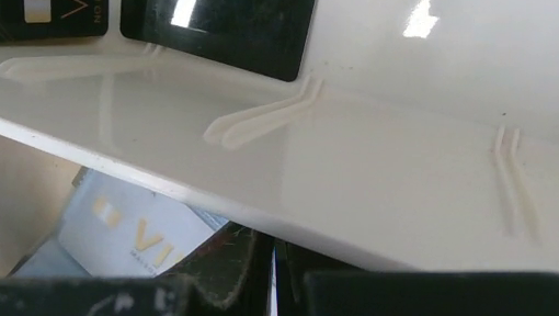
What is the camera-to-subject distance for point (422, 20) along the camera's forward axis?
0.407 ft

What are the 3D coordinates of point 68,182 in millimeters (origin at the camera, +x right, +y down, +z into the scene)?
(-85, 10, 193)

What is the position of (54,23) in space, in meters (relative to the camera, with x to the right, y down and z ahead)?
(-0.069, -0.041, 0.143)

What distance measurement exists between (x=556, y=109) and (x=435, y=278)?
4.15 inches

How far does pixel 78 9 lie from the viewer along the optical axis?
0.149 metres

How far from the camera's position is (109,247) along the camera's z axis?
0.186 meters

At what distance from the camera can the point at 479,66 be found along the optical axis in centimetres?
12.3

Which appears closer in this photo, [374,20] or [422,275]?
[422,275]

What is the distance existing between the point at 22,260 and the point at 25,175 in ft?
0.138

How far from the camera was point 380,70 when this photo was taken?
0.133 meters

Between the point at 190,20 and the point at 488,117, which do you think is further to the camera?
the point at 190,20

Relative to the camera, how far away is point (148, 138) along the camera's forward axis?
0.091 metres

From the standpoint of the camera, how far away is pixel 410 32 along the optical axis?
127 mm

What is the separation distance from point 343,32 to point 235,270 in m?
0.080

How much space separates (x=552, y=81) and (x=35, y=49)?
142 millimetres

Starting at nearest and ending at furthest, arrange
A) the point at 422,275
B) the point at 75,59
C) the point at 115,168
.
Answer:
the point at 422,275 → the point at 115,168 → the point at 75,59

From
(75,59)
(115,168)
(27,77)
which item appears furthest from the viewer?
(75,59)

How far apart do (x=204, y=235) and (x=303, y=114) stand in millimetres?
67

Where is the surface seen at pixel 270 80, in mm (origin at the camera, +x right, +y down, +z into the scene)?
(-3, -23, 142)

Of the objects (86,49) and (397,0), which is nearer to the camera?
(397,0)

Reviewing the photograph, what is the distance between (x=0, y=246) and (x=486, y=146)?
21.1cm

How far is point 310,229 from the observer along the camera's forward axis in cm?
7.6

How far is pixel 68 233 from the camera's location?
0.200 meters
